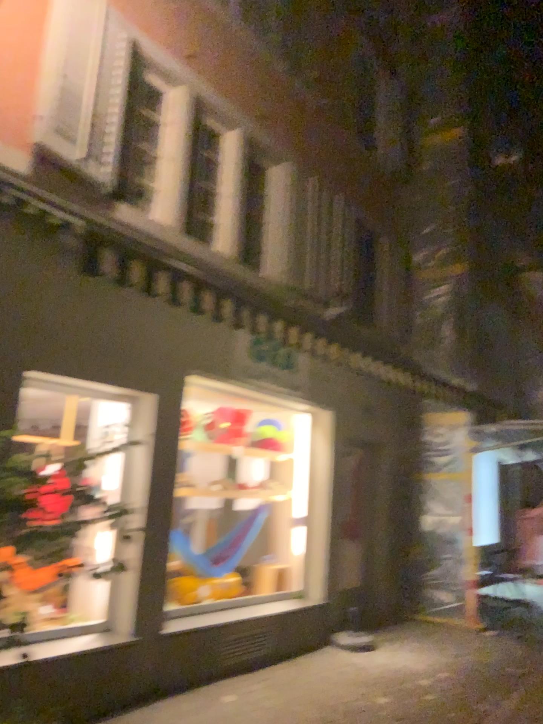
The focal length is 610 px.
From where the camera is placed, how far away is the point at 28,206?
3.96 meters

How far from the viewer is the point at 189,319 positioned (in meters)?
4.73

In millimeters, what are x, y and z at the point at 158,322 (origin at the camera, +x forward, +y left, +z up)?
(4598, 847, 240)

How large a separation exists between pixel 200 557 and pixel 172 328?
71.3 inches

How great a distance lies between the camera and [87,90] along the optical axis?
13.5ft

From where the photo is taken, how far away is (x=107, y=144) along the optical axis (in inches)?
165

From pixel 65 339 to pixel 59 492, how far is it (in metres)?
1.76

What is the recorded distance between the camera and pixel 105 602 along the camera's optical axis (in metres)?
4.23

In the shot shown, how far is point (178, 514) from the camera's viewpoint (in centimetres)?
464

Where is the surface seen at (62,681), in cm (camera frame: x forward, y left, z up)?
(381, 131, -205)

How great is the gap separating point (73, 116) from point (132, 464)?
2491mm

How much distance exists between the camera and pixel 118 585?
422 centimetres

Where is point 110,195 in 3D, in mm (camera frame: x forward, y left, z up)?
(4371, 1151, 1143)

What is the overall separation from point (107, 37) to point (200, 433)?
2.92 m

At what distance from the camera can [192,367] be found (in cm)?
480

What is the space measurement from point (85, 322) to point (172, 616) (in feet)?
7.35

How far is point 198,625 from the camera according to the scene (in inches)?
180
